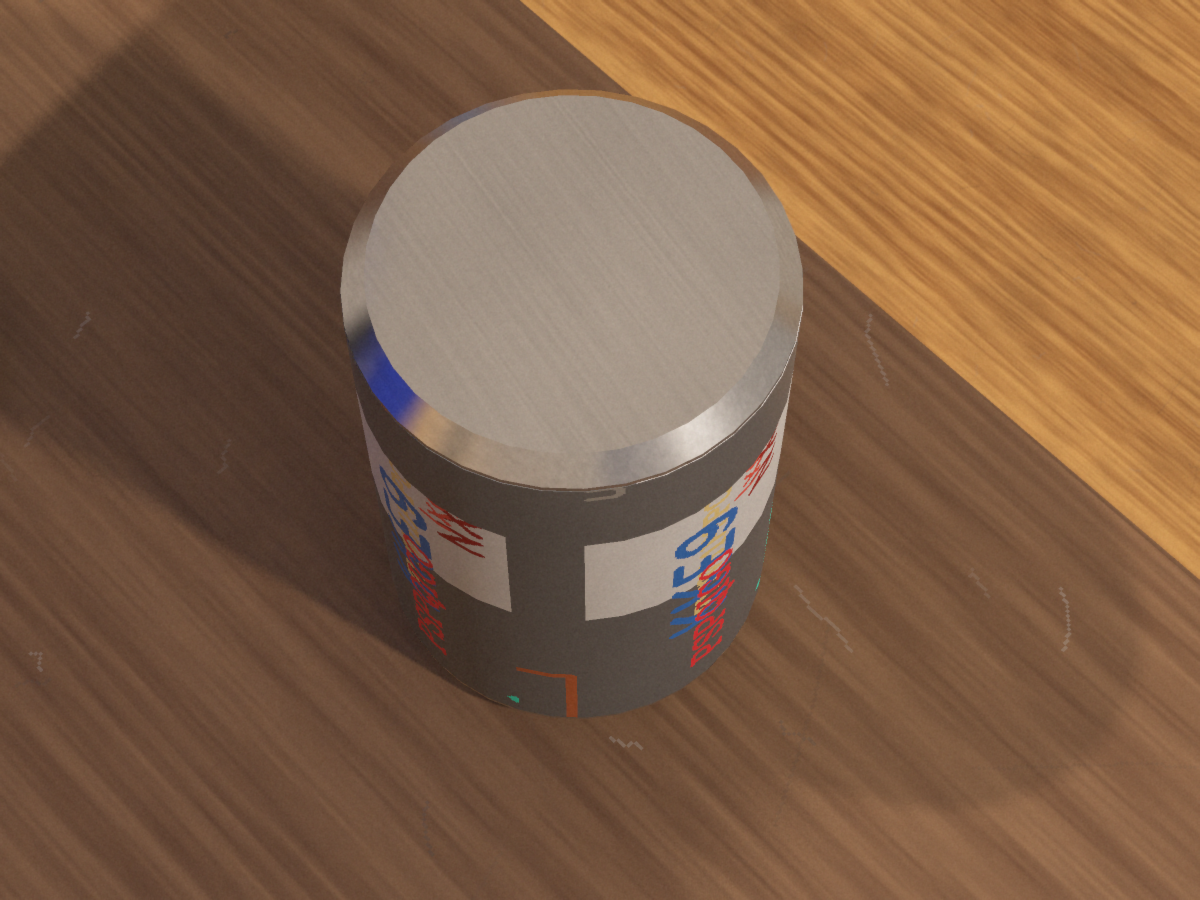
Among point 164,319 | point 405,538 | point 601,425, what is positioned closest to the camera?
point 601,425

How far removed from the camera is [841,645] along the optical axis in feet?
1.525

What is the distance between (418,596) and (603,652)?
37 mm

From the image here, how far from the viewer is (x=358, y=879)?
0.444 m

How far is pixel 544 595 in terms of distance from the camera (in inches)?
15.76

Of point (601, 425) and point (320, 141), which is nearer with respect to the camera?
point (601, 425)

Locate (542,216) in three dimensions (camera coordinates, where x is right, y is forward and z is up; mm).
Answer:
(-9, 380, 37)

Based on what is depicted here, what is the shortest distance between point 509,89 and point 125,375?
106mm

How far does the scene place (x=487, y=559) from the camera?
393 millimetres

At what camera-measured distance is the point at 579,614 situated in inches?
16.03

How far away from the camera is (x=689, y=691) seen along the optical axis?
1.511 feet

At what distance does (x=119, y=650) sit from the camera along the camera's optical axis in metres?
0.464

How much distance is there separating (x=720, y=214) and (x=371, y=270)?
0.185 feet

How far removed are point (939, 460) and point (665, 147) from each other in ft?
0.409

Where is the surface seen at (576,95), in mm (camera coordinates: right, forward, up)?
(-4, 390, 58)

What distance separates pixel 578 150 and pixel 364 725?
13.2cm

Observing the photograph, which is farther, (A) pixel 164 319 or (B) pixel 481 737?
(A) pixel 164 319

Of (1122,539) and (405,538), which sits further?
(1122,539)

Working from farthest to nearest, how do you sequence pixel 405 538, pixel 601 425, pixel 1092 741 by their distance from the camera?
pixel 1092 741 → pixel 405 538 → pixel 601 425

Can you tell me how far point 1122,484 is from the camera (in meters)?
1.359

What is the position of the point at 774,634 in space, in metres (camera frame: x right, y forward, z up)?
(0.034, 0.466, -0.036)

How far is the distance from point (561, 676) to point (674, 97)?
1078 mm

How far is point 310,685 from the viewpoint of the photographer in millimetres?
461
